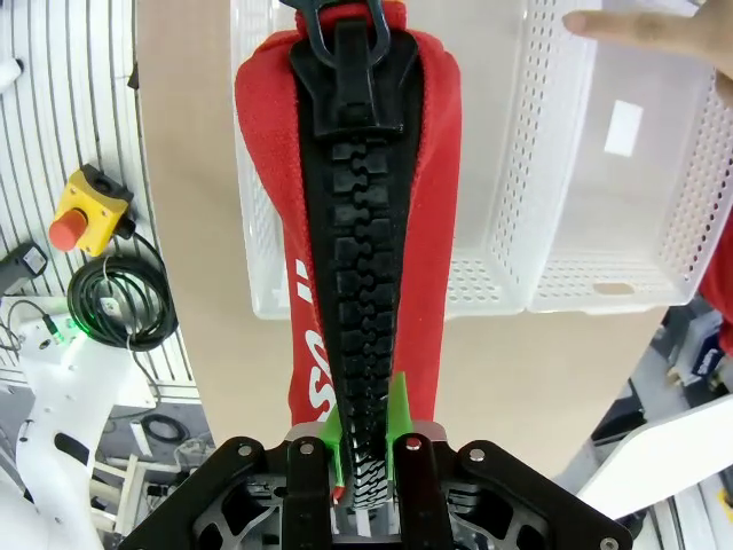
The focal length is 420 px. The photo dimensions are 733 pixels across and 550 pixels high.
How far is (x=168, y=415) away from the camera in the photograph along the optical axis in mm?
1853

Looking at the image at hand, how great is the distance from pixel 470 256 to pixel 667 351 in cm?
157.3

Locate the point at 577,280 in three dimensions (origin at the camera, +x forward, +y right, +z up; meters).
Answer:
(0.348, 0.189, 0.002)

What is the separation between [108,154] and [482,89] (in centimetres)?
41.5

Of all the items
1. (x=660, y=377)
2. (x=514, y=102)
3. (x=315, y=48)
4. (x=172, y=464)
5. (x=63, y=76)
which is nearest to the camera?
(x=315, y=48)

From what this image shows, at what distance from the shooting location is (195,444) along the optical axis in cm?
200.2

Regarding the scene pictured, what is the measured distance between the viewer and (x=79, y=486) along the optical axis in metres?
0.379

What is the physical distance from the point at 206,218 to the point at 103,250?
265 millimetres

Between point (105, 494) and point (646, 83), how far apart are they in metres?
2.950

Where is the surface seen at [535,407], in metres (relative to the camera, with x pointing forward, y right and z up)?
(0.528, 0.227, -0.172)

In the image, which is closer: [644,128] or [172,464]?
[644,128]

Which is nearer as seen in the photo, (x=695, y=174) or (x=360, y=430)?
(x=360, y=430)

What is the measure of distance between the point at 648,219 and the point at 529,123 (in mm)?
202

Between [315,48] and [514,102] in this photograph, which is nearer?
[315,48]

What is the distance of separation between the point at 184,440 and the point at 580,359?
2.104 metres

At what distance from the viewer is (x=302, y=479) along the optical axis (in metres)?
0.092

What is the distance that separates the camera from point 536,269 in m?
0.299

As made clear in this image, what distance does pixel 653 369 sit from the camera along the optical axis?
4.892 ft

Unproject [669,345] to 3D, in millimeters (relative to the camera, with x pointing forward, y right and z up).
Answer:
(1387, 1224, -257)

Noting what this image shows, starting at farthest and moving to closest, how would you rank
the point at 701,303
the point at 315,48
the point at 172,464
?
the point at 172,464
the point at 701,303
the point at 315,48

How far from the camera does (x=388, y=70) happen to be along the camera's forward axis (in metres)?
0.081

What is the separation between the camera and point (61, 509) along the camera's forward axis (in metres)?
0.340

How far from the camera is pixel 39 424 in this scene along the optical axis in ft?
1.254
